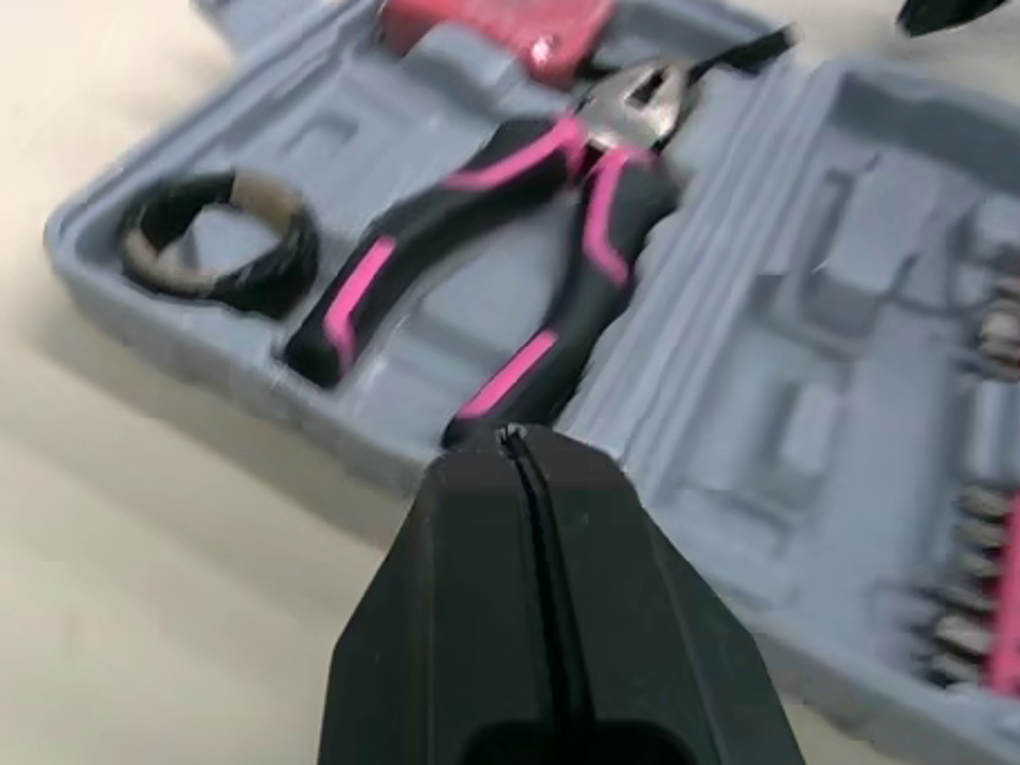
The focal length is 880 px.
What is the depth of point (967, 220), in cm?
22.0
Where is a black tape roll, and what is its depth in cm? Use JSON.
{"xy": [262, 287], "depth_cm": 18.1}
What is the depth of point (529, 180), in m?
0.207
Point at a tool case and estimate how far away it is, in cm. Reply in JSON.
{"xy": [806, 394], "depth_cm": 17.7}
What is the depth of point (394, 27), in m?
0.254
